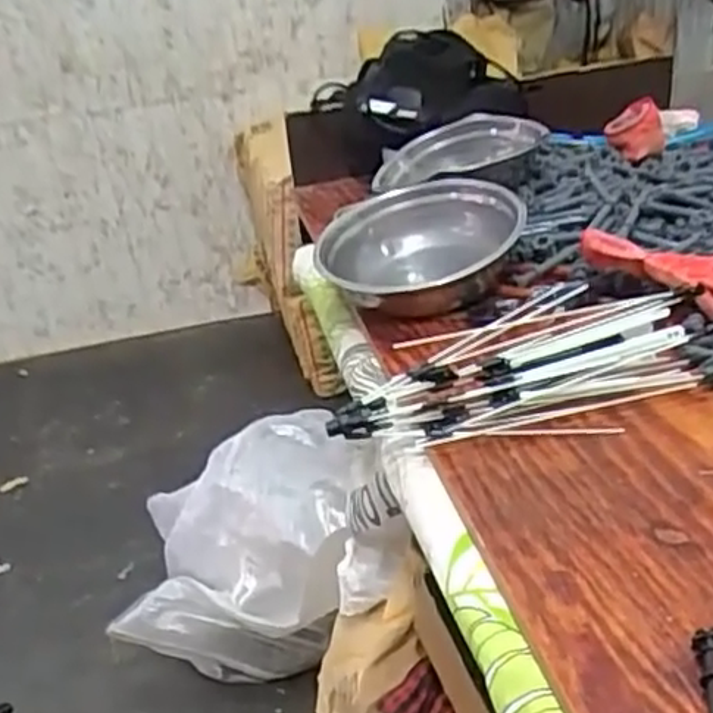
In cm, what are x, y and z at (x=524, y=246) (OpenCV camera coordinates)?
(19.6, -12.5, 102.8)

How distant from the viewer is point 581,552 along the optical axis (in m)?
0.553

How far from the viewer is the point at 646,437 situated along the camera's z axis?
26.20 inches

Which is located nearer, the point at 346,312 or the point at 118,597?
the point at 346,312

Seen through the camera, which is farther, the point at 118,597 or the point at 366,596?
the point at 118,597

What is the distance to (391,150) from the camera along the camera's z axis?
1.367 metres

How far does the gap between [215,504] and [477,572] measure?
97.8 centimetres

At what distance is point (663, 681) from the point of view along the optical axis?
0.441 meters

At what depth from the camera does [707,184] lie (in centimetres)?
109.8

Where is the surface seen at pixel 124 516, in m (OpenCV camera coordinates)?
(-0.594, 0.417, 2.254)

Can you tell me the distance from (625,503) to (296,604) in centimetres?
86.5

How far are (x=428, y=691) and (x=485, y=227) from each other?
53.4cm

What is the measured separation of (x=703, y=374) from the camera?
2.403 ft

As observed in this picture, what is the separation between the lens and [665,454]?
2.126ft

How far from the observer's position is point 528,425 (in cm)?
70.5

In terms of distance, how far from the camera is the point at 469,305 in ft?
3.119

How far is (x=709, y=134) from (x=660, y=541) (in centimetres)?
115.7

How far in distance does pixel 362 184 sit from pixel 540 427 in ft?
2.884

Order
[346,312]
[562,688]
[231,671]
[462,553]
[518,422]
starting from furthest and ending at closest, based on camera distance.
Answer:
1. [231,671]
2. [346,312]
3. [518,422]
4. [462,553]
5. [562,688]

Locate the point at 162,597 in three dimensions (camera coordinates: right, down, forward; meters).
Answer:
(-0.327, 0.409, 1.457)

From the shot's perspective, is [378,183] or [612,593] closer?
[612,593]

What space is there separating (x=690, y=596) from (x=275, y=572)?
96.3 centimetres

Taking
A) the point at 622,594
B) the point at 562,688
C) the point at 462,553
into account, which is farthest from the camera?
the point at 462,553
